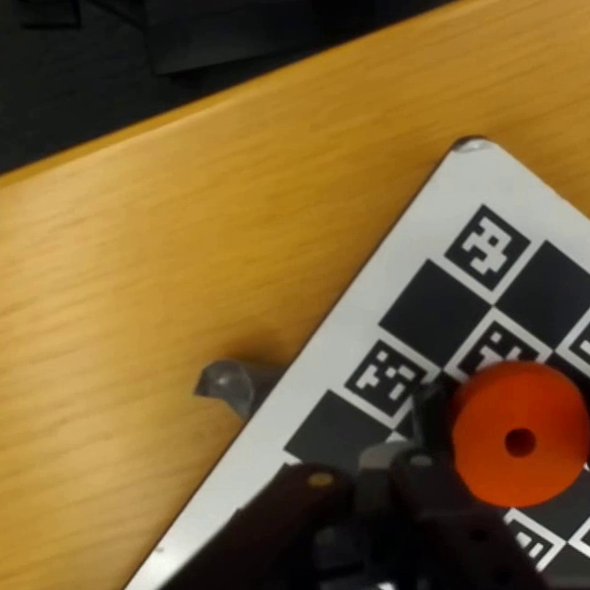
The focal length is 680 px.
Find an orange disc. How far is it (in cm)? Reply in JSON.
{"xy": [520, 424], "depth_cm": 15.4}
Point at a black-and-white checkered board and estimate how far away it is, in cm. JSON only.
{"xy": [495, 280], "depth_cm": 16.1}
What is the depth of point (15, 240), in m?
0.17
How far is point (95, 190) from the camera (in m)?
0.17
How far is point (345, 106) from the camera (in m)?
0.17
